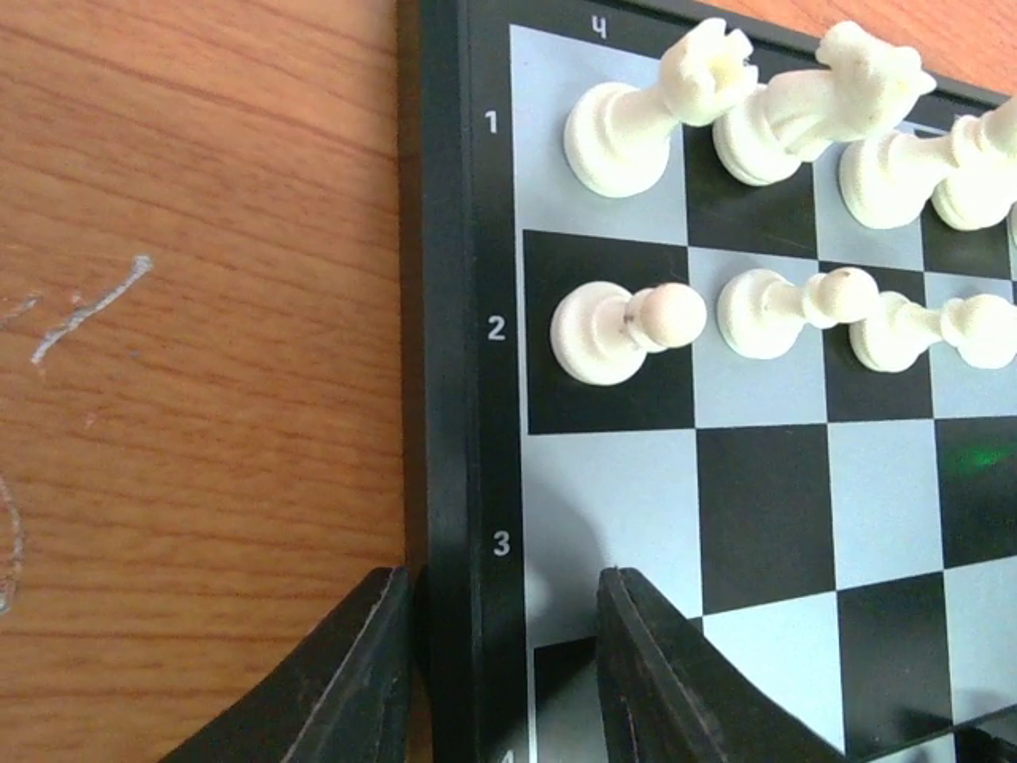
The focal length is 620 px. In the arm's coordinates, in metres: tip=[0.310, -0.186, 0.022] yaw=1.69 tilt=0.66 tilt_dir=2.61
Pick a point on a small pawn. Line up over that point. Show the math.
Small pawn: at (606, 329)
Where the gripper would land: (502, 605)
Error right in the image ≈ 0.015 m
Error up in the image ≈ 0.043 m
Image right, in the arm's axes = (cos(yaw), sin(yaw)) = (cos(1.69), sin(1.69)) = (-0.119, 0.993)
Image up, in the arm's axes = (-sin(yaw), cos(yaw)) = (-0.993, -0.119)
Move = error right × image right + error up × image up = 0.015 × (-0.119, 0.993) + 0.043 × (-0.993, -0.119) = (-0.044, 0.010) m
New position = tip + move = (0.310, -0.186) + (-0.044, 0.010) = (0.266, -0.176) m
Length of the move = √((-0.044)² + 0.010²) = 0.045 m
Already lined up (within 0.02 m)? 0.045 ≥ 0.02, so no
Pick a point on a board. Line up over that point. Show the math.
Board: at (817, 504)
Where the gripper would land: (502, 605)
Error right in the image ≈ 0.067 m
Error up in the image ≈ 0.013 m
Image right, in the arm's axes = (cos(yaw), sin(yaw)) = (cos(1.69), sin(1.69)) = (-0.119, 0.993)
Image up, in the arm's axes = (-sin(yaw), cos(yaw)) = (-0.993, -0.119)
Move = error right × image right + error up × image up = 0.067 × (-0.119, 0.993) + 0.013 × (-0.993, -0.119) = (-0.021, 0.065) m
New position = tip + move = (0.310, -0.186) + (-0.021, 0.065) = (0.289, -0.121) m
Length of the move = √((-0.021)² + 0.065²) = 0.068 m
Already lined up (within 0.02 m)? 0.068 ≥ 0.02, so no
